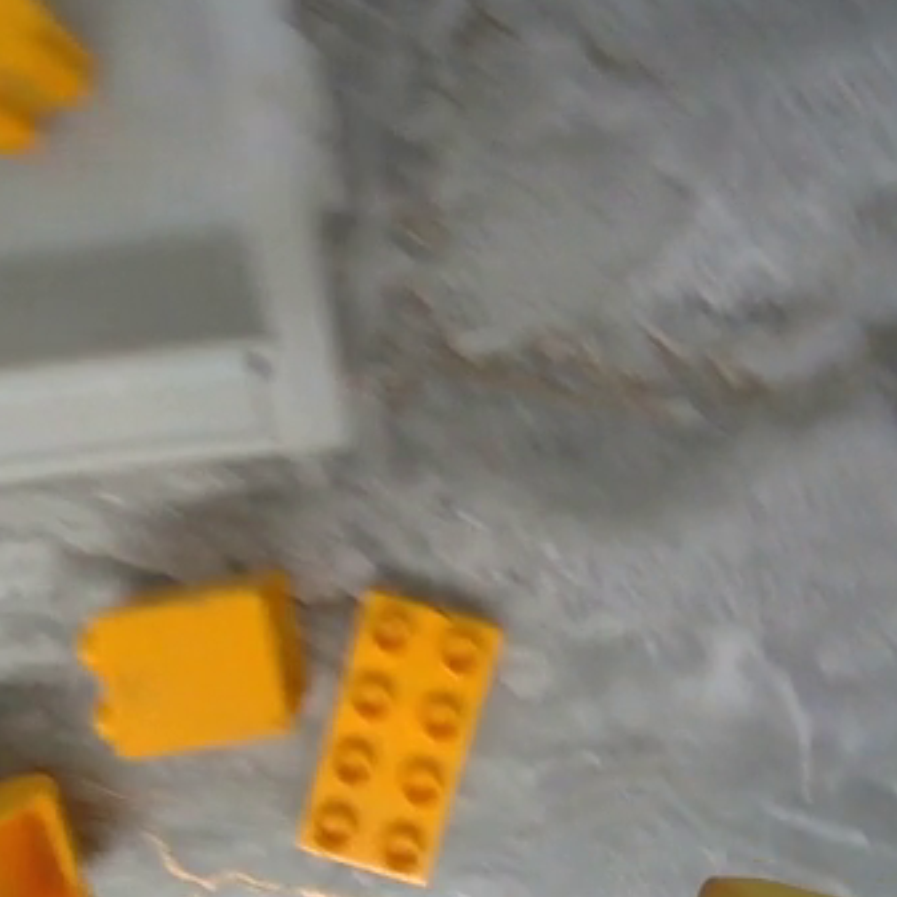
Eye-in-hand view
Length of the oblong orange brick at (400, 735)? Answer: 2.5 inches
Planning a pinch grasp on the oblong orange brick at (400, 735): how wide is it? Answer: 1.3 inches
